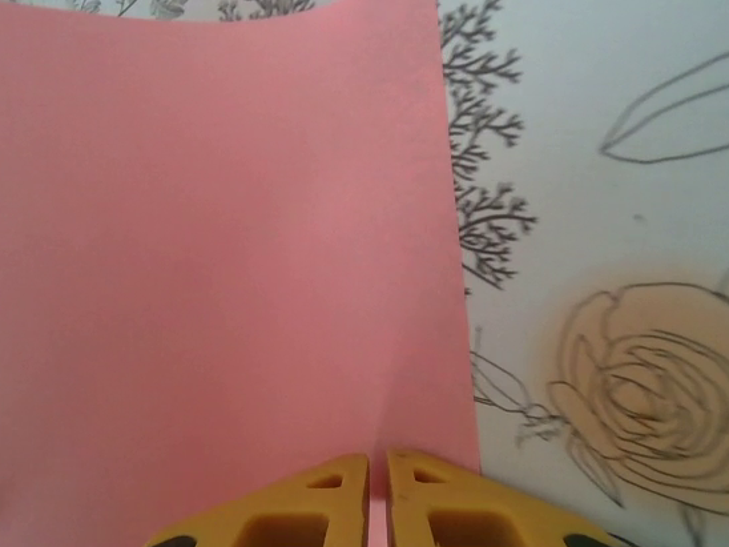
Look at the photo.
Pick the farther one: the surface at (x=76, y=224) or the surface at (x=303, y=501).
the surface at (x=76, y=224)

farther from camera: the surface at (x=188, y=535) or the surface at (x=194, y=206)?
the surface at (x=194, y=206)

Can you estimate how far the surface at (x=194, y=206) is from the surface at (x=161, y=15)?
4.8 cm

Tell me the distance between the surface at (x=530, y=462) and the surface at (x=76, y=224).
12.0 cm

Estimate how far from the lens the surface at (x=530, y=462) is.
7.2 cm

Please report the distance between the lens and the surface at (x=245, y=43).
9.3 cm

